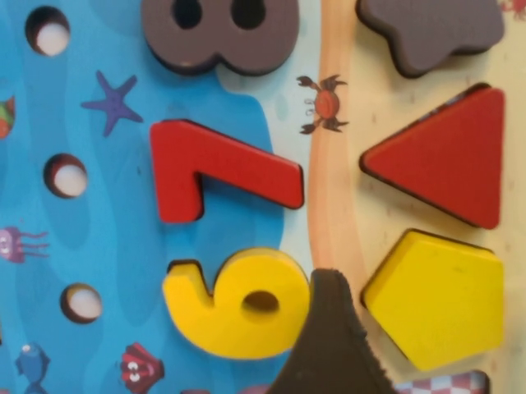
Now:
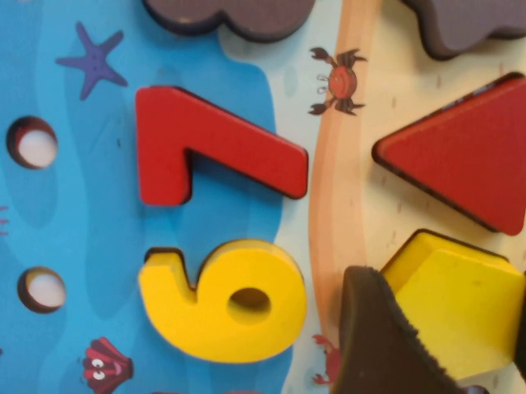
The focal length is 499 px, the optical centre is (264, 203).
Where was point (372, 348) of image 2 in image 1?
on the gripper
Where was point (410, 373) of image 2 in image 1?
on the gripper
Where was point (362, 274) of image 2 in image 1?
on the gripper
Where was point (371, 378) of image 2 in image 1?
on the gripper
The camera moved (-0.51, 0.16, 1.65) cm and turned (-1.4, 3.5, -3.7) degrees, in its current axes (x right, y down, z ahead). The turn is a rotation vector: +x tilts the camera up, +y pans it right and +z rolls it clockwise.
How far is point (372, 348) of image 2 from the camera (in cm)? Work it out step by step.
In image 1: it moves with the camera, so can't triangulate
Depth by eye ≈ 7.8 cm
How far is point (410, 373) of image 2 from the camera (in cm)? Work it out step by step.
In image 1: it moves with the camera, so can't triangulate
Depth by eye ≈ 6.9 cm
